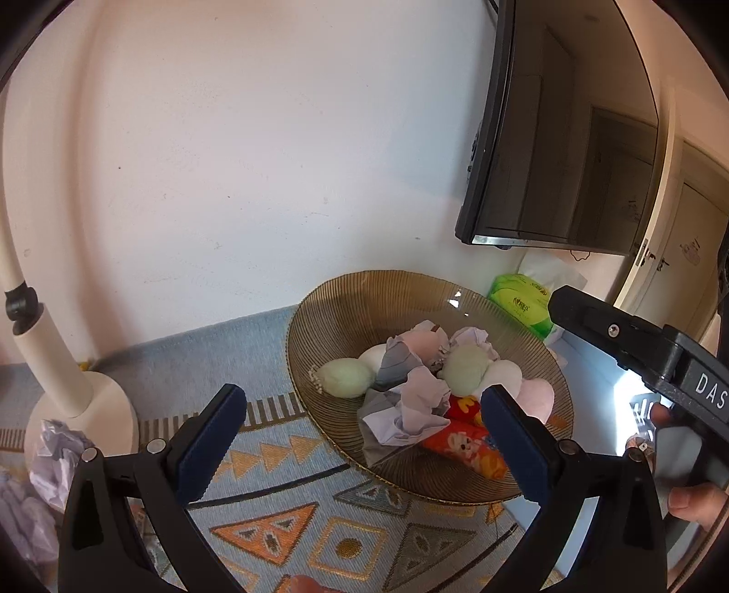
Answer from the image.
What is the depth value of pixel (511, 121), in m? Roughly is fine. Maybe 0.15 m.
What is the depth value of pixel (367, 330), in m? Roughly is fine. Maybe 0.30 m.
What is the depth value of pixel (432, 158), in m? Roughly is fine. Maybe 0.26 m.
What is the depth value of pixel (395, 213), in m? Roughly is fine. Maybe 0.28 m.
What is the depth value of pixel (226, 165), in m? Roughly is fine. Maybe 0.18 m.
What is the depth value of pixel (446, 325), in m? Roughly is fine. Maybe 0.32 m.
